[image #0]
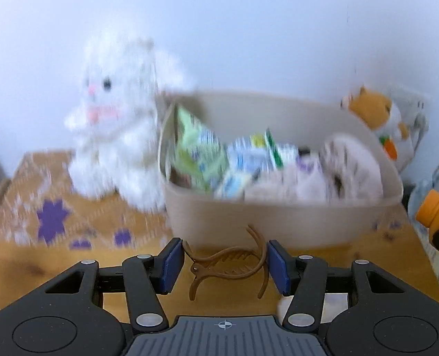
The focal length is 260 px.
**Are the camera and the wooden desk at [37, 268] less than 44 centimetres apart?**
yes

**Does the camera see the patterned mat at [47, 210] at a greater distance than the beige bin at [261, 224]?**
yes

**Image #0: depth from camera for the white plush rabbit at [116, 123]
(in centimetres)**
approximately 28.1 centimetres

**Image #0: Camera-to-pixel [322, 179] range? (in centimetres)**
approximately 28.8 centimetres

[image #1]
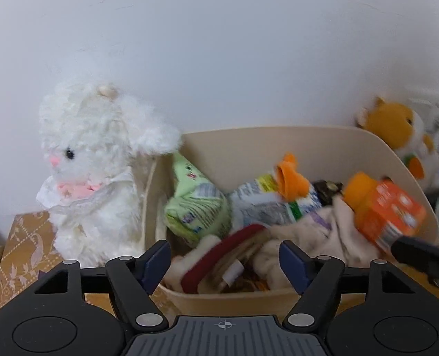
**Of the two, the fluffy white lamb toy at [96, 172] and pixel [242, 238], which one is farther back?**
pixel [242, 238]

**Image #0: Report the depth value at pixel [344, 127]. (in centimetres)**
approximately 39.9 centimetres

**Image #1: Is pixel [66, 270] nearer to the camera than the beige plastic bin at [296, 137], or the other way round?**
pixel [66, 270]

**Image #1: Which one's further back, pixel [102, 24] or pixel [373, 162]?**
pixel [373, 162]

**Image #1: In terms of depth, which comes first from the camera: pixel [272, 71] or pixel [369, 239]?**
pixel [369, 239]

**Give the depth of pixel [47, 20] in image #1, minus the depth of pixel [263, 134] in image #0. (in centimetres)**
-23.1 centimetres

